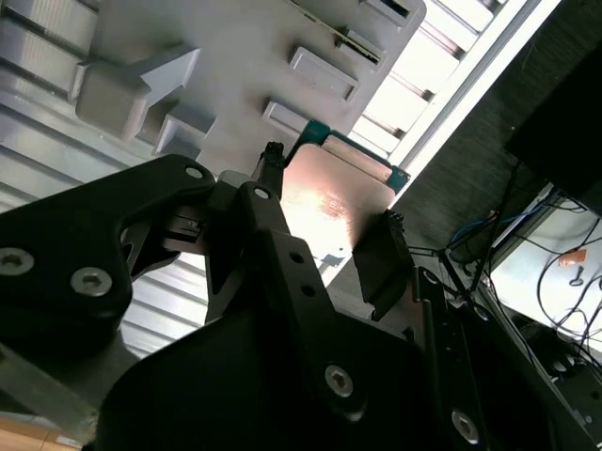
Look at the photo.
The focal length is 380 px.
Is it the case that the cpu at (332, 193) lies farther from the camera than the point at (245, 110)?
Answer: Nope.
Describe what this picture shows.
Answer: A black robotic gripper holds a shiny metal-topped chip with a green edge above a grey fixture on a ridged metal surface, with dark flooring and cables off to the right.
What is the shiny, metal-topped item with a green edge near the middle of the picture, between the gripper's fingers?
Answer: A computer processor (CPU)
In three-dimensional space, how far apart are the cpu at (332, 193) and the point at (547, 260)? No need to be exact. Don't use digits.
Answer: One hundred forty-six centimetres.
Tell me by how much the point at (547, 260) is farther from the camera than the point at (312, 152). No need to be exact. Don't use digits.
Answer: One hundred seventeen centimetres.
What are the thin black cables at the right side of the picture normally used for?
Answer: They are normally used to carry power or data between devices.
